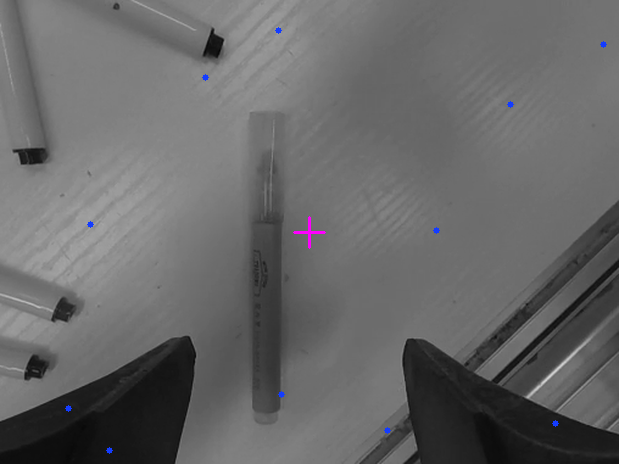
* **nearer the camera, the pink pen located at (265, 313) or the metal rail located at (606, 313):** the pink pen
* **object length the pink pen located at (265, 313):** 12.4 centimeters
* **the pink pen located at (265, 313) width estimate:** 1.2 centimeters
